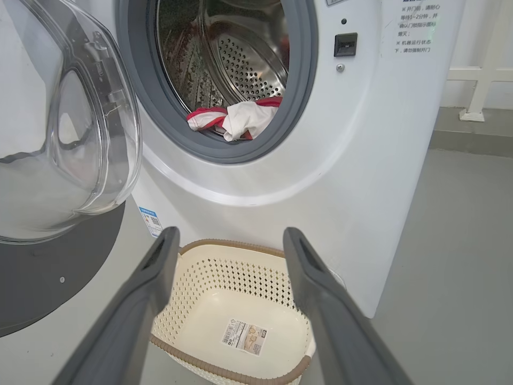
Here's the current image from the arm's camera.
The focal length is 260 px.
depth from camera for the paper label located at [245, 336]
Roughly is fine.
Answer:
54 centimetres.
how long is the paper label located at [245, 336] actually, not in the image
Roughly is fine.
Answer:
8 centimetres.
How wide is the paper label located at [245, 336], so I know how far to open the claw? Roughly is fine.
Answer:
5 centimetres.
